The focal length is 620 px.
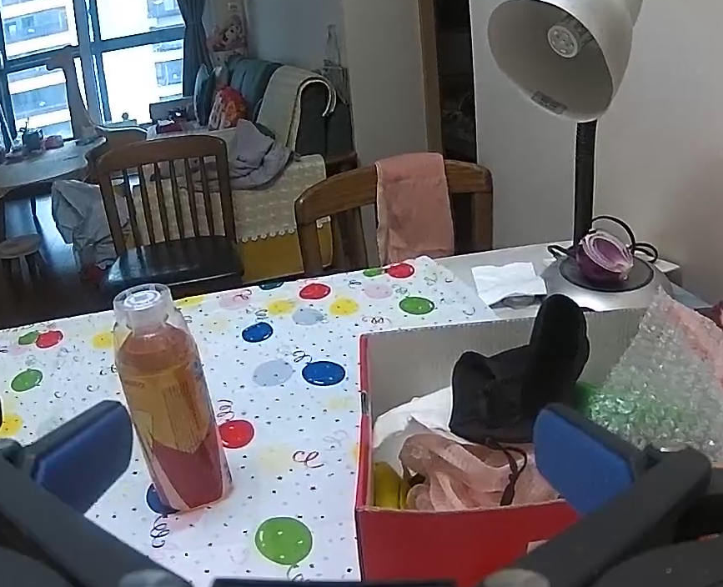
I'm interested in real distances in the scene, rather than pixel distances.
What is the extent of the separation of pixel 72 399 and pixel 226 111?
9.666ft

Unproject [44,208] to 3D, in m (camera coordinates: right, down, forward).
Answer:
(-2.160, -0.560, 3.829)

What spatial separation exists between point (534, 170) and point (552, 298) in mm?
811

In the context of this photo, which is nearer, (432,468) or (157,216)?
(432,468)

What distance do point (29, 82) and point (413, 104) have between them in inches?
143.30

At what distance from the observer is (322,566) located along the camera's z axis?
0.41m

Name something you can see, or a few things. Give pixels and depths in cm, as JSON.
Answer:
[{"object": "box", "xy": [459, 529], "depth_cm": 31.8}, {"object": "metal-shaded desk lamp", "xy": [567, 46], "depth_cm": 52.5}]

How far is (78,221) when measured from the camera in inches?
99.69

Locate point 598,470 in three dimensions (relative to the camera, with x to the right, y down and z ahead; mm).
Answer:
(46, 35, 111)

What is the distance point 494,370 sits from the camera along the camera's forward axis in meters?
0.44

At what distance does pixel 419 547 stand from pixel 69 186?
260.9 cm

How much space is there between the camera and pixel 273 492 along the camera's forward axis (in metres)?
0.49

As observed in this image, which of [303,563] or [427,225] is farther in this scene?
[427,225]

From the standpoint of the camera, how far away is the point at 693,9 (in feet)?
2.15

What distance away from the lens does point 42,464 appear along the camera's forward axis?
3.87 inches

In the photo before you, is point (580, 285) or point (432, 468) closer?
point (432, 468)

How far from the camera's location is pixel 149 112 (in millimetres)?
4579

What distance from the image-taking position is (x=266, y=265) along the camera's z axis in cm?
216.7
